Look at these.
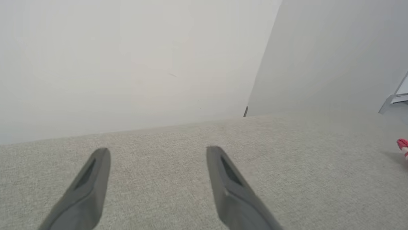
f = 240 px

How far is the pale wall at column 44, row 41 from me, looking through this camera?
roughly 0.344 m
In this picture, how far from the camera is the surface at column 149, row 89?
roughly 0.499 m
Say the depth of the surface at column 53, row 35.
roughly 0.348 m
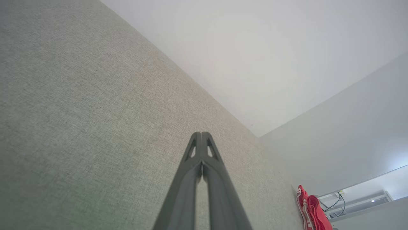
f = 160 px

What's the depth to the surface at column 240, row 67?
roughly 0.608 m
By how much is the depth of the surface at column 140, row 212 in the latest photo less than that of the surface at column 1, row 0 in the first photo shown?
0.130 m
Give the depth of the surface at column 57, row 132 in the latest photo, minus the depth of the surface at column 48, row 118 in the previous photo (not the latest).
-0.260 m
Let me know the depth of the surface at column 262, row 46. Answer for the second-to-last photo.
roughly 0.615 m
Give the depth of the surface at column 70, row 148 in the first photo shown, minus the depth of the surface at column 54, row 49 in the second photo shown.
0.059 m
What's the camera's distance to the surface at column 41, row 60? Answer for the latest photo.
roughly 0.174 m
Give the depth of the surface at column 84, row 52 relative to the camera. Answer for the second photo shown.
roughly 0.227 m
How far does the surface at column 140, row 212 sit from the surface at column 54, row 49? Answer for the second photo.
roughly 0.231 m
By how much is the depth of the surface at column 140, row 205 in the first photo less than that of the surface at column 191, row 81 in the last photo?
0.229 m
